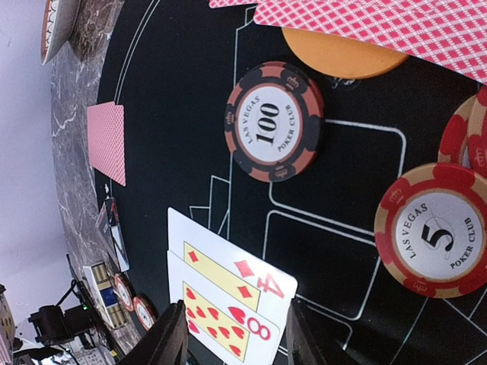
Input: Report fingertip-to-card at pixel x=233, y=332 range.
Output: 4.8 cm.
